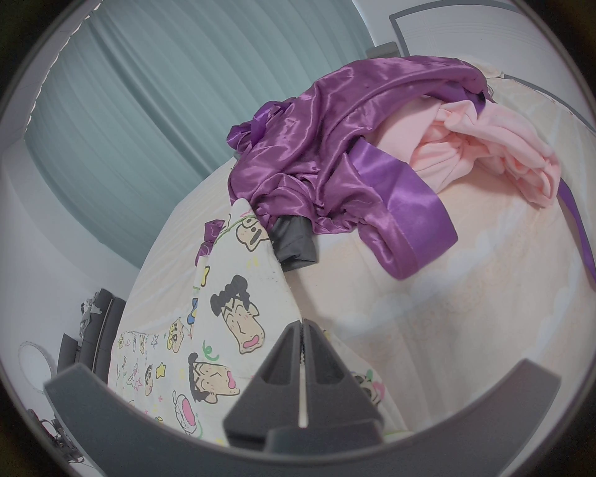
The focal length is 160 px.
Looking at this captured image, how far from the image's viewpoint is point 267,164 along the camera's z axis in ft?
0.505

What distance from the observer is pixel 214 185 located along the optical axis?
57.7 centimetres

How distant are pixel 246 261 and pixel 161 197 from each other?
63.55 inches

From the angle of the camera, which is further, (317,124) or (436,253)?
(317,124)

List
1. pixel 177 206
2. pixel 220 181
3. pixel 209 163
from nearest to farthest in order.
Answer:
pixel 220 181 < pixel 177 206 < pixel 209 163

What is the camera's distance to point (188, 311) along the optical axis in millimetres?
154

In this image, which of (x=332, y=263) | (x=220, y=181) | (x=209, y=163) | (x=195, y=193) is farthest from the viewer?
(x=209, y=163)

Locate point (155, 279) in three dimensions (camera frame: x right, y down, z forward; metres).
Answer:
(-0.372, 0.107, 0.327)

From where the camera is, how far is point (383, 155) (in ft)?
0.306

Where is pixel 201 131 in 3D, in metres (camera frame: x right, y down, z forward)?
(-0.698, -0.781, 0.927)

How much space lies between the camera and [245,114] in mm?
939

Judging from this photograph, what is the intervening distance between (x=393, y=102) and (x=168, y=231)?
831mm

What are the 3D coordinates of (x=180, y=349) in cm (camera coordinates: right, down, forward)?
(-12.7, 12.0, 12.8)

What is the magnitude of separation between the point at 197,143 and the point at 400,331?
1.426 m

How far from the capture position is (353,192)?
0.343 feet

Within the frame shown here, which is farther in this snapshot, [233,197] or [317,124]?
[233,197]

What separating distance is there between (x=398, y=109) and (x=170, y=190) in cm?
161.6

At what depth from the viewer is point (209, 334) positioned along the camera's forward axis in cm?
11.3

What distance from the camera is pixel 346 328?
0.302ft

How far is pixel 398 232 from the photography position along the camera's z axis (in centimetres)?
8.1

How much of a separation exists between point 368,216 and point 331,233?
5.5 centimetres

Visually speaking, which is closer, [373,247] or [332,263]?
[373,247]

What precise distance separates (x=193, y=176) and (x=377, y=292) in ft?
4.833
